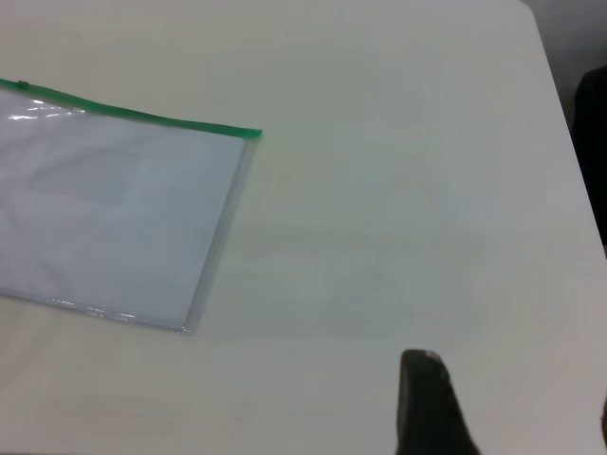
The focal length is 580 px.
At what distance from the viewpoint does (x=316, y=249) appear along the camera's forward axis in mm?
529

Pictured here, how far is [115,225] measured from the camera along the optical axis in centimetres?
54.1

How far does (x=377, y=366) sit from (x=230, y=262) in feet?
0.519

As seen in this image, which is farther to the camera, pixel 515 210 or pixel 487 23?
pixel 487 23

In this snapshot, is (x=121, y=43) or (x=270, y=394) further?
(x=121, y=43)

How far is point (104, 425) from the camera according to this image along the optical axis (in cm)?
45.1

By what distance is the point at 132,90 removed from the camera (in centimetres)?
62.6

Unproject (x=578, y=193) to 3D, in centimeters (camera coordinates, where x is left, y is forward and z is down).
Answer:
(-27.0, 56.2, -3.7)

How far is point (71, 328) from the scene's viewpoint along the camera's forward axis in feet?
1.610

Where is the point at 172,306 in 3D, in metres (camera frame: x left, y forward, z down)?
(0.109, 0.500, 0.064)

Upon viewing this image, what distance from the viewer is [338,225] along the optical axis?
542 mm

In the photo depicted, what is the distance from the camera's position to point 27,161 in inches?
22.75

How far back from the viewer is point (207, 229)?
1.768ft

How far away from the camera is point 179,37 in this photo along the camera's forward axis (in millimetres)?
668

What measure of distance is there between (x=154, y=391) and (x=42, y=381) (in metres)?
0.091

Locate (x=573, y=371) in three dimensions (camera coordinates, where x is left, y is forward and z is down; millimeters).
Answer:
(-222, 471, 112)

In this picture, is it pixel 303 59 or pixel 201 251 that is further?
pixel 303 59

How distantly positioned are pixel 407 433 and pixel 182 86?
588 mm

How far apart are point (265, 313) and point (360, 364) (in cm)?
9.2

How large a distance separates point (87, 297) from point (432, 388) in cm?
45.0

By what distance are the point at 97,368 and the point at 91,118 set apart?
0.271 m
